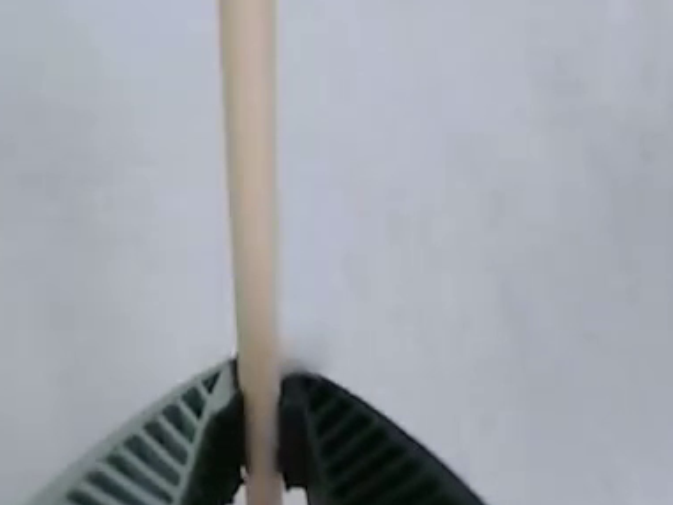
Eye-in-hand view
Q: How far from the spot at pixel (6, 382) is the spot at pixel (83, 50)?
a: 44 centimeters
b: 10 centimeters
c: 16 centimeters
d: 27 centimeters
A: b
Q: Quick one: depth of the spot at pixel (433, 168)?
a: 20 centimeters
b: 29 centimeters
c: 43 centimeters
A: a
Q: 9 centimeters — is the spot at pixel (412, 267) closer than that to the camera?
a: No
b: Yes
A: a
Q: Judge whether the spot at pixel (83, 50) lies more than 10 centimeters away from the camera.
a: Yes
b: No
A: a
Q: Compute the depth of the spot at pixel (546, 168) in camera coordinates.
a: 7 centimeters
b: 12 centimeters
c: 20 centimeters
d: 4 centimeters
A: c
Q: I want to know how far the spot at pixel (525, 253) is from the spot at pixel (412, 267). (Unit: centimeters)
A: 3 centimeters
